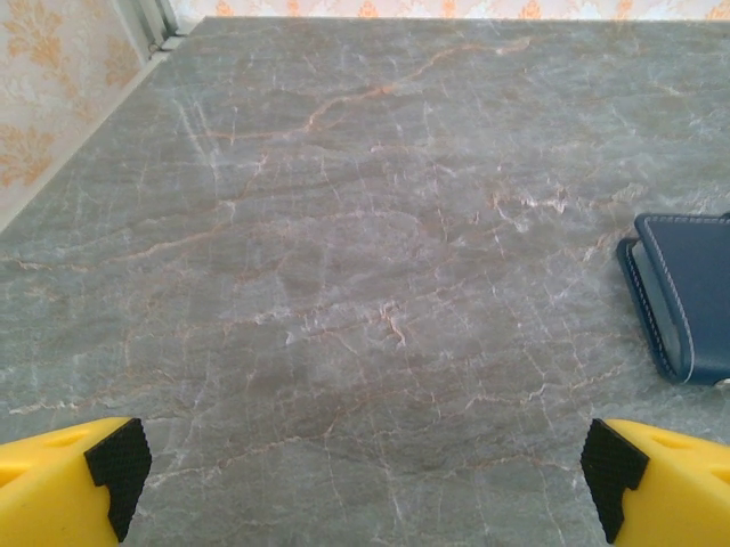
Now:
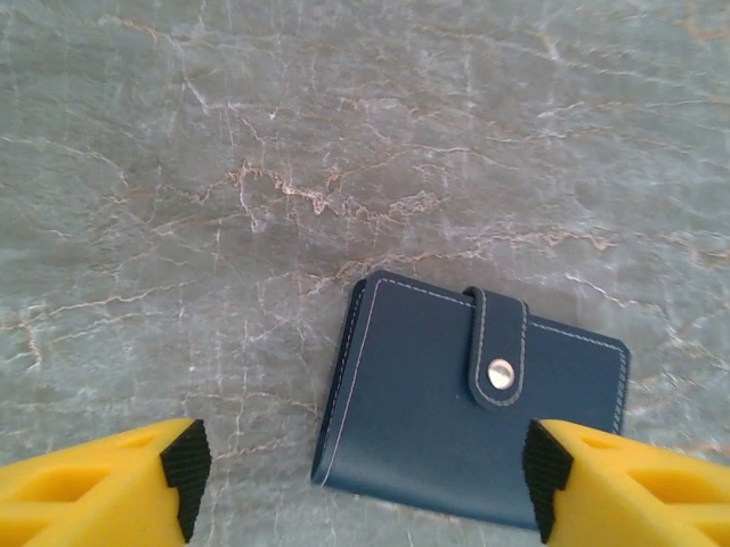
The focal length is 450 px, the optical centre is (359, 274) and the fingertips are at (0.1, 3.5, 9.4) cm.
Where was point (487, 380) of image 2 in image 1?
out of view
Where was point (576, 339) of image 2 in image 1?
out of view
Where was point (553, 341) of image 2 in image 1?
out of view
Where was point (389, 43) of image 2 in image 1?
[555, 116]
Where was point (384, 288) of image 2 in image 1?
[653, 225]
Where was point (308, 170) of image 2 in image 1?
[540, 190]
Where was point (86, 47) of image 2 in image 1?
[367, 162]
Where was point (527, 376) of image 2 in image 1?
out of view
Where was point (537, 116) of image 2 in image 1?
[689, 125]
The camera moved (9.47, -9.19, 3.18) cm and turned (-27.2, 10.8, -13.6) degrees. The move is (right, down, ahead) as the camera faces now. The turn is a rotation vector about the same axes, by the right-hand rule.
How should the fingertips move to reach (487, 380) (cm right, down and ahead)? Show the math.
Match in image 1: out of view, so can't triangulate
Depth by eye ≈ 15.3 cm
Right of the camera = (x − centre x) × depth ÷ focal length = (487 − 359) × 15.3 ÷ 450 = 4.4 cm
Down from the camera = (y − centre y) × depth ÷ focal length = (380 − 274) × 15.3 ÷ 450 = 3.6 cm
From the fingertips = (right, down, depth) − fingertips = (4.4, 3.6, 15.3) − (0.1, 3.5, 9.4) = (4.3, 0.1, 5.9) cm
Would closing now pinch that exact spot? no
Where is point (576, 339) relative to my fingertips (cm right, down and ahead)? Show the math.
Match in image 1: out of view, so can't triangulate
Depth by eye ≈ 16.6 cm
Right of the camera = (x − centre x) × depth ÷ focal length = (576 − 359) × 16.6 ÷ 450 = 8.0 cm
Down from the camera = (y − centre y) × depth ÷ focal length = (339 − 274) × 16.6 ÷ 450 = 2.4 cm
From the fingertips = (right, down, depth) − fingertips = (8.0, 2.4, 16.6) − (0.1, 3.5, 9.4) = (7.9, -1.1, 7.2) cm
Would closing now pinch that exact spot? no
